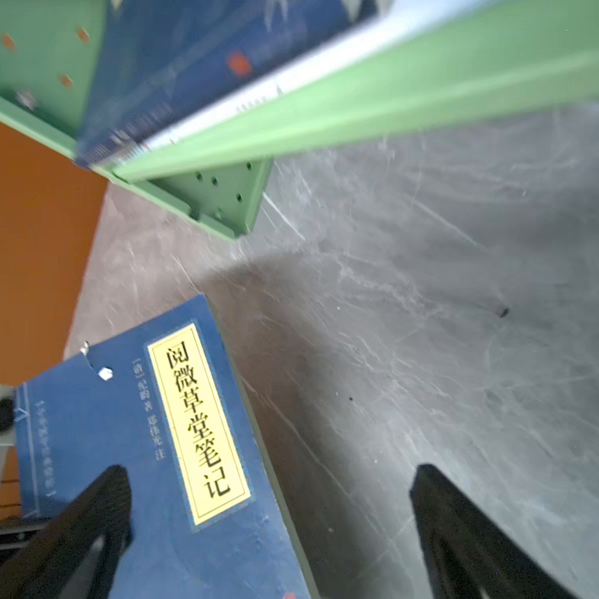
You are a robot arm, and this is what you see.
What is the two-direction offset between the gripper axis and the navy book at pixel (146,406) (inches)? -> left 2.6 inches, down 2.0 inches
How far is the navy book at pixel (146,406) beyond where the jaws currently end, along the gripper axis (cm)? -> approximately 8.0 centimetres
